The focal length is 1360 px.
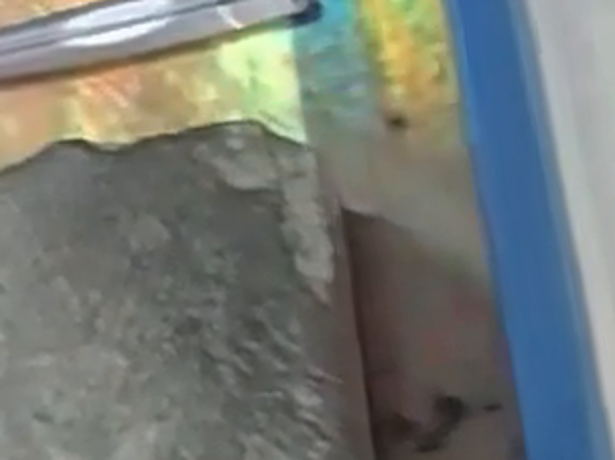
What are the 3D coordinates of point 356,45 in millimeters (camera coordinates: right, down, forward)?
(12, -44, 325)

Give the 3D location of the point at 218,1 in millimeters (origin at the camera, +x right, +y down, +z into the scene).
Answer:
(-21, -55, 332)

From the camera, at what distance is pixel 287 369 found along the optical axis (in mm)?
252

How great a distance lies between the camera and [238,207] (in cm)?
26.1

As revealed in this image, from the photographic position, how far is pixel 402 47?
323mm

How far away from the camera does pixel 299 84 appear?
1.064 feet

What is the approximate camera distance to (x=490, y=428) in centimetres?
29.9

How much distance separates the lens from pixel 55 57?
13.20 inches

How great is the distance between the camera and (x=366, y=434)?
1.006ft

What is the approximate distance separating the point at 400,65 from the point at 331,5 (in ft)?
0.08

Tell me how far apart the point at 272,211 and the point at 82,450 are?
5.4 centimetres

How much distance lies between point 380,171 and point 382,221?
0.039 ft

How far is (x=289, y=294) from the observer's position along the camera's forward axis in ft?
0.84

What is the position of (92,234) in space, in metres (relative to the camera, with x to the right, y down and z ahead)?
(-0.039, 0.000, 0.263)

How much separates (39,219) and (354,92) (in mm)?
89

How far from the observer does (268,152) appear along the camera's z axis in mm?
265
